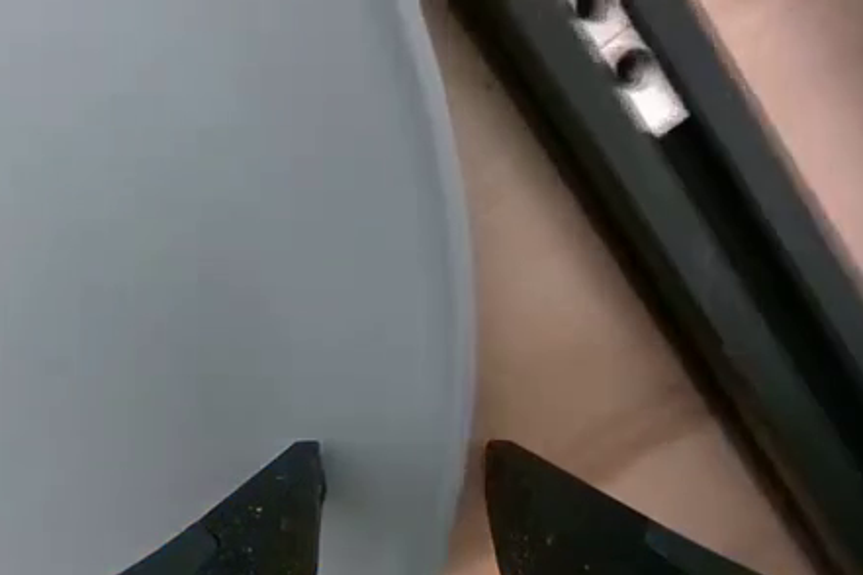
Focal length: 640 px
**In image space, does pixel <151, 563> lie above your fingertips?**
no

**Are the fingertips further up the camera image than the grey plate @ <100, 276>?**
no

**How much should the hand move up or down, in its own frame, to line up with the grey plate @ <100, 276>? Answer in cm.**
3.0 cm up

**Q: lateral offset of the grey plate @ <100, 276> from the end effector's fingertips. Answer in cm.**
5.4 cm to the left

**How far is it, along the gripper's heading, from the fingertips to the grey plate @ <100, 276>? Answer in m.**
0.014 m

